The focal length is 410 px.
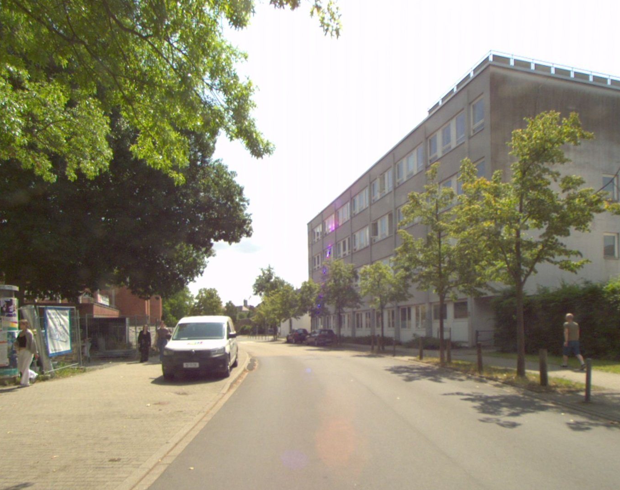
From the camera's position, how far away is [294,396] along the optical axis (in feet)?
29.8

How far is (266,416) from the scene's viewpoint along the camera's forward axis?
23.6 feet

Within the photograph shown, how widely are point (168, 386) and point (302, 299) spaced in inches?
1105

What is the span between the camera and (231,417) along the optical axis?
23.5 feet

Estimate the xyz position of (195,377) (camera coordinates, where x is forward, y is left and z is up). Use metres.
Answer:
(10.40, 3.01, -3.45)

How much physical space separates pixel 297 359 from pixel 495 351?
10396mm

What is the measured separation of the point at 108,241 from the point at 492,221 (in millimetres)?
19701

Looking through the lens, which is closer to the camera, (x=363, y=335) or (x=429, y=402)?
(x=429, y=402)

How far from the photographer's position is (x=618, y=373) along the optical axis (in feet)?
36.3

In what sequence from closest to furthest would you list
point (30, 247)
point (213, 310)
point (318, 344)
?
point (30, 247), point (318, 344), point (213, 310)

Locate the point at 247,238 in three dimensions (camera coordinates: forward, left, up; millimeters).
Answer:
(25930, 3871, 270)

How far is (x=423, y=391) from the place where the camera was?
9.29 metres

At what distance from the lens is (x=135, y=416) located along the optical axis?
727 cm

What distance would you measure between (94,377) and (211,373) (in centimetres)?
436

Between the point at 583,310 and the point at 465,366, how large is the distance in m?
5.12

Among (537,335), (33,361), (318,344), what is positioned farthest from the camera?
(318,344)

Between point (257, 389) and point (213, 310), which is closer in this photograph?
point (257, 389)

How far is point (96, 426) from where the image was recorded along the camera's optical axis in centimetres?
650

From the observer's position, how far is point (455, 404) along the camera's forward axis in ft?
25.6

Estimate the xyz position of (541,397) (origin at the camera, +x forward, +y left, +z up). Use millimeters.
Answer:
(8185, -4865, -3188)

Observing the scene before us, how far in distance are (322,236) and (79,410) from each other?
46.4m

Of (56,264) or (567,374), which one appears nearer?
(567,374)

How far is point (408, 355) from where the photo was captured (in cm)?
2038
